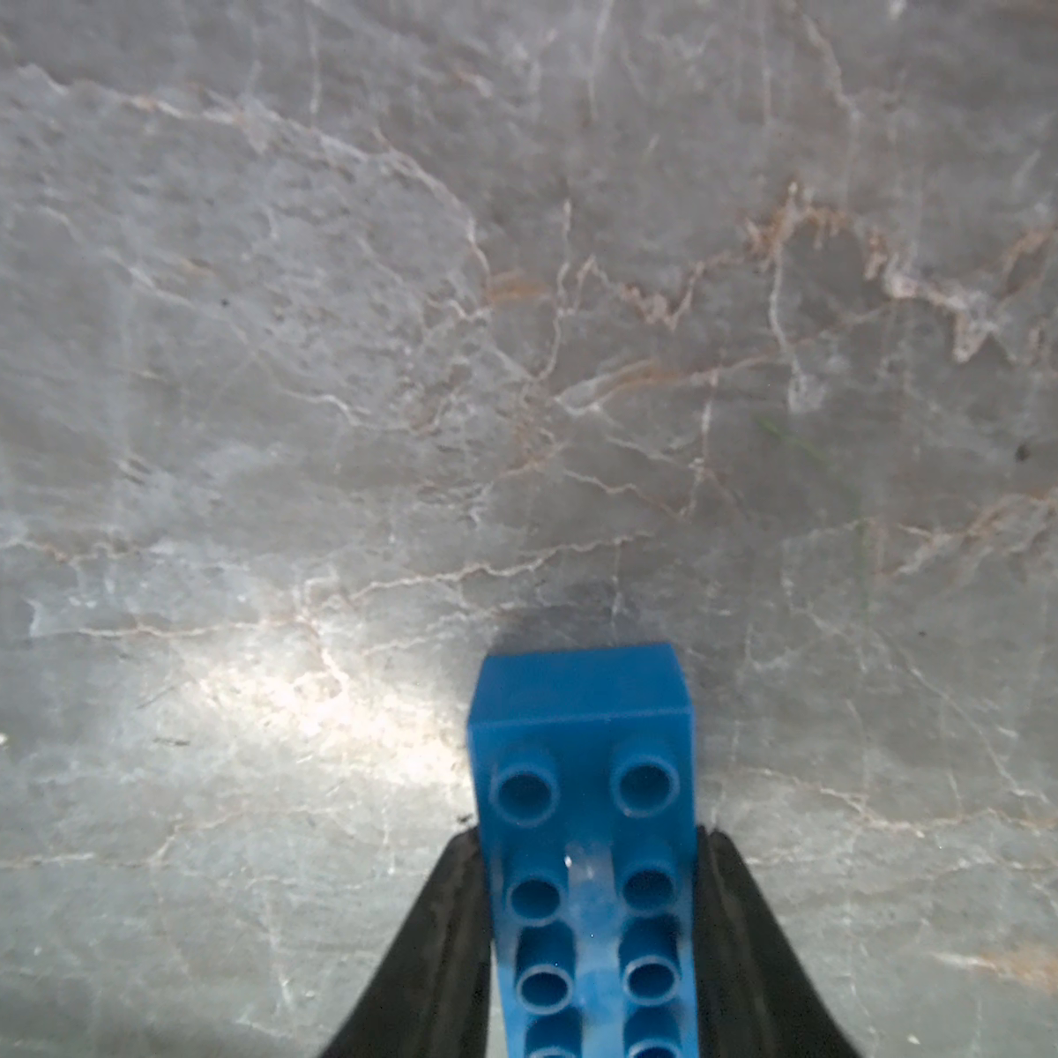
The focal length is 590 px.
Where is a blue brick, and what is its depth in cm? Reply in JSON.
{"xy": [581, 729], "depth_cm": 8.3}
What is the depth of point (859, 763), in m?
0.107
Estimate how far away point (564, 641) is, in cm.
9.9
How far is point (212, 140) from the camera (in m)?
0.078
